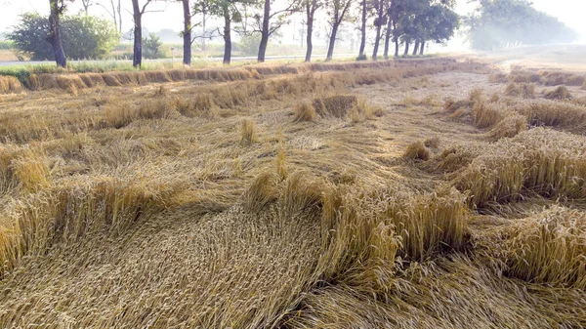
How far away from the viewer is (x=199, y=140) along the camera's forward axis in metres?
4.58

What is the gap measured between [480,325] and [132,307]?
167 cm

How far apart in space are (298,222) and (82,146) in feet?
10.5

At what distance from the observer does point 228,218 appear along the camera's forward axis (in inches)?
93.2

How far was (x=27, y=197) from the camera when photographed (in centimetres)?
247

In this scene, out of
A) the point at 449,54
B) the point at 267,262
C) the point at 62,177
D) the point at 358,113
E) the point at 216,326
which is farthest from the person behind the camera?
the point at 449,54

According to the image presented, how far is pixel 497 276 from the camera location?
1.79 metres

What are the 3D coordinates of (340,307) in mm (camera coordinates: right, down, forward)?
(239, 719, 1605)

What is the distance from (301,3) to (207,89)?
44.8 ft

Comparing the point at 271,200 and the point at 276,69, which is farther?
the point at 276,69

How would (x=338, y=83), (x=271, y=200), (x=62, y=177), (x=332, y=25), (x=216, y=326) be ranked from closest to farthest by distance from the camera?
(x=216, y=326) → (x=271, y=200) → (x=62, y=177) → (x=338, y=83) → (x=332, y=25)

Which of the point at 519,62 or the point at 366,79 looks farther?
the point at 519,62

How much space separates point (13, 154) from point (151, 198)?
1934mm

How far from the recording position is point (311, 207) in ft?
7.93

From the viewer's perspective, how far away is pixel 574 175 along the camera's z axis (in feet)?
9.07

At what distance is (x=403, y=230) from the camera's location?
6.19 feet

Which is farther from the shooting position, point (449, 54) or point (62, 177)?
point (449, 54)

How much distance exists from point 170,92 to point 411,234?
7695 millimetres

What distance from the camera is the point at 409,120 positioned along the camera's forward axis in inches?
240

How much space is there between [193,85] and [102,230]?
8.59 metres

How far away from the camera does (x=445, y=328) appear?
4.85 feet

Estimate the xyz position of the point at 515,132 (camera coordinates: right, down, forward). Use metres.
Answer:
(3.16, -0.46, 4.53)

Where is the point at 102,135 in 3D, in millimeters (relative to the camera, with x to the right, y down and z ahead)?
(-2713, -416, 4523)
